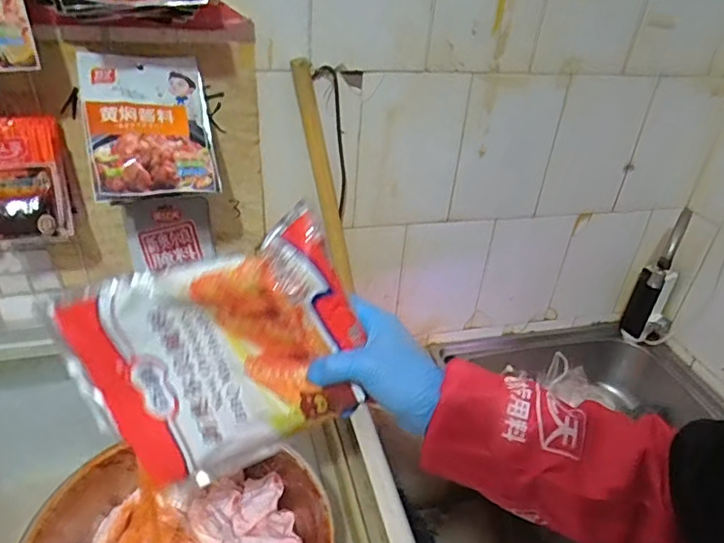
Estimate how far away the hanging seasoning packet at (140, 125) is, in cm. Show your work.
Edge pixels: (147, 57), (147, 196)
Actual size ≈ 19.8 cm
Size in the image = 196 - 57 = 139 px
Focal length ≈ 540 px
Depth = focal length · actual size / size in the image = 540 · 19.8 / 139 = 76.9 cm
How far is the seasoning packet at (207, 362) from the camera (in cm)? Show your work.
Edge pixels: (91, 408), (348, 301)
Actual size ≈ 24.2 cm
Size in the image = √((348 - 91)² + (408 - 301)²) = 278 px
Depth = focal length · actual size / size in the image = 540 · 24.2 / 278 = 47.0 cm
